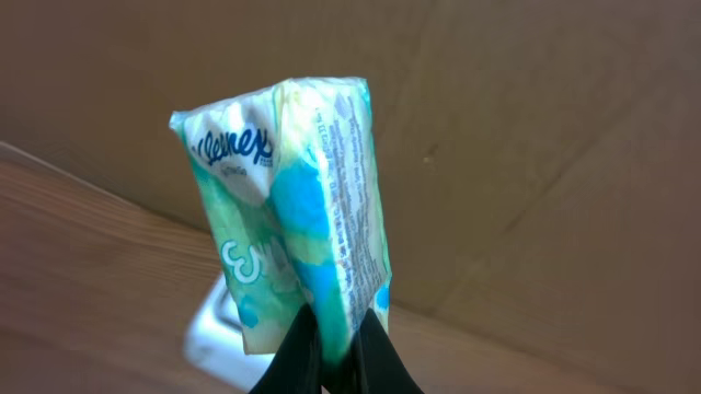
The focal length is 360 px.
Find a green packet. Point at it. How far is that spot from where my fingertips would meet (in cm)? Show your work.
Where the fingertips would meet: pixel (346, 325), depth ~ 9.5 cm
Green packet: pixel (278, 141), depth ~ 7.1 cm
Forward = object depth - fingertip depth = 7.1 - 9.5 = -2.4 cm
Right of the fingertips ~ -1.4 cm
Down from the fingertips ~ -4.6 cm
Distance = sqrt(forward**2 + right**2 + down**2) = sqrt((-2.4)**2 + (-1.4)**2 + (-4.6)**2) = 5.4 cm
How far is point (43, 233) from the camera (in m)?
0.410
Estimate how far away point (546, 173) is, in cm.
29.3
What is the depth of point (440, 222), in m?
0.362
